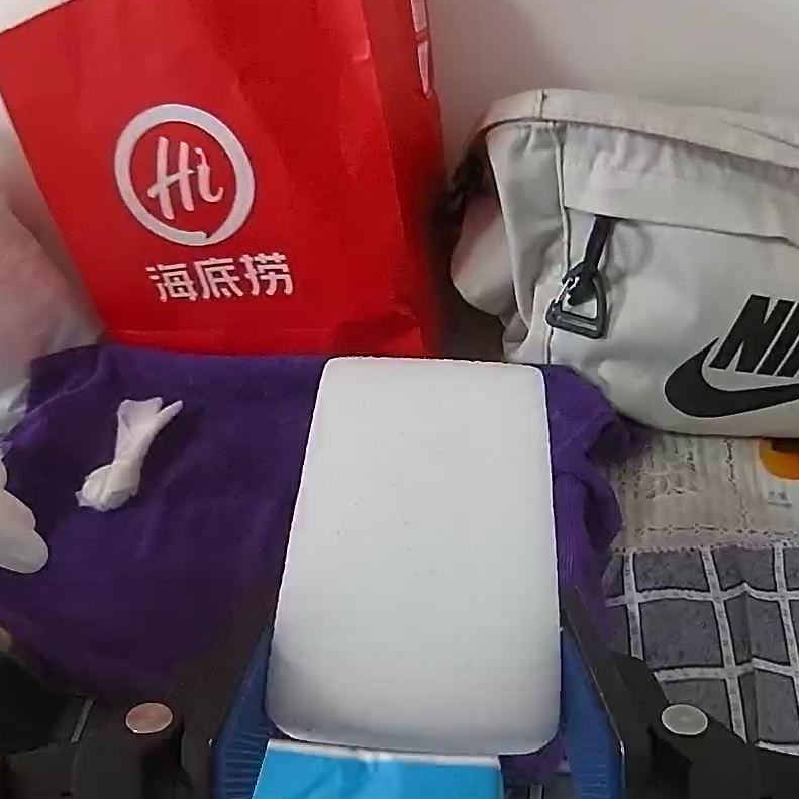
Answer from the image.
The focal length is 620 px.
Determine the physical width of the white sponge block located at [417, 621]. 0.048 meters.
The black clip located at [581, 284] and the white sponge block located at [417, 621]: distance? 0.242 meters.
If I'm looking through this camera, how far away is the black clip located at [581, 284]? 0.301 meters.
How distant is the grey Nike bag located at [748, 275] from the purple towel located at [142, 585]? 0.340 meters.
